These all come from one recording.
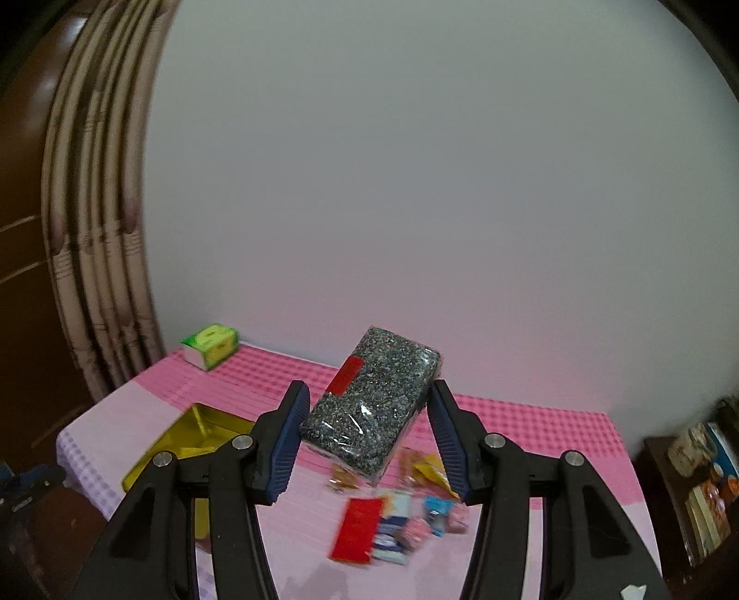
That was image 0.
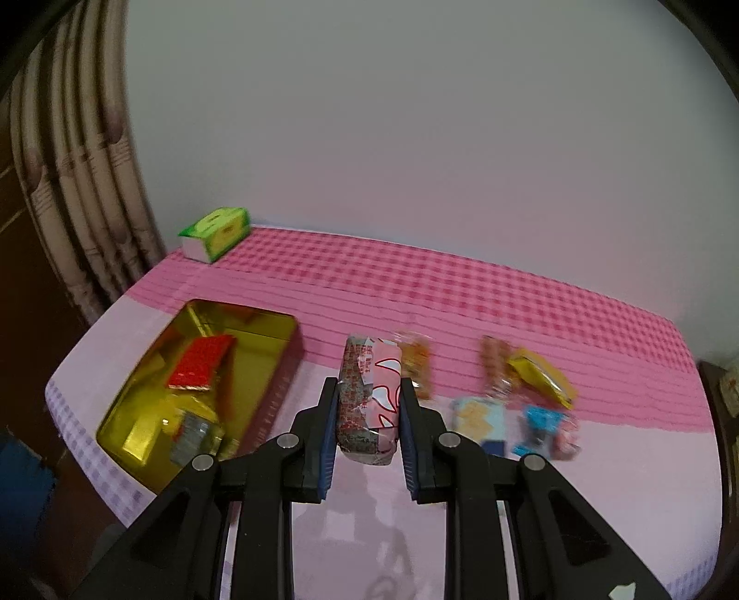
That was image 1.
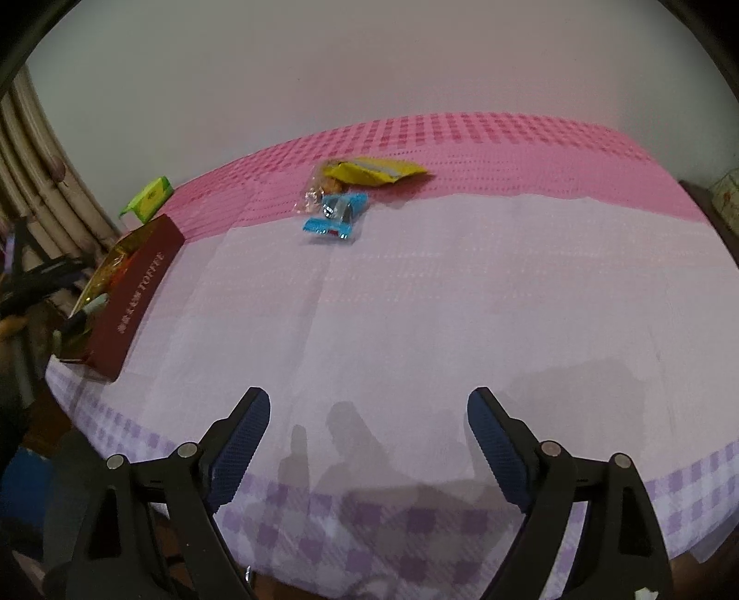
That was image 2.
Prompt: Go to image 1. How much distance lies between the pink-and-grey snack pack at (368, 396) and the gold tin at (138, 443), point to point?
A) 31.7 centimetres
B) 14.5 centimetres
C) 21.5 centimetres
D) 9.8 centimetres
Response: A

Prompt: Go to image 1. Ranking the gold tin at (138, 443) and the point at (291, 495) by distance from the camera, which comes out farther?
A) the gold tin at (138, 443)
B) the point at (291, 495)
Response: A

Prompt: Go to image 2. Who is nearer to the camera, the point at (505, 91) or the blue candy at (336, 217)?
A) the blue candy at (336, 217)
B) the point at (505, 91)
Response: A

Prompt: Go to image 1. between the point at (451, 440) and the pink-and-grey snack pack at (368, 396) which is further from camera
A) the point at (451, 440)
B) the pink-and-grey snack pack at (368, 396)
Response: B

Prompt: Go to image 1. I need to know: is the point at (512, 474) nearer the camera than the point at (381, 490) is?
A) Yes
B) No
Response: A

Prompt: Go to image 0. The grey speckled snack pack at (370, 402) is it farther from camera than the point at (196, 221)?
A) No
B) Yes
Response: A

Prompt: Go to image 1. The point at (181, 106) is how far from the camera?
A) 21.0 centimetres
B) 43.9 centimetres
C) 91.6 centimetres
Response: B

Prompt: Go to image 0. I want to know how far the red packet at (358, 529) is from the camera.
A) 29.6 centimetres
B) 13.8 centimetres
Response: A

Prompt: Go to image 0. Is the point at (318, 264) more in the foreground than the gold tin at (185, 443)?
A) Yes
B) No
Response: B

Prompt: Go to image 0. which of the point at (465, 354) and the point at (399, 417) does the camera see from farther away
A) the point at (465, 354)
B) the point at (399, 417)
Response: A

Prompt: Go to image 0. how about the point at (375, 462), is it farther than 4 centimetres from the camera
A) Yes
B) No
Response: A

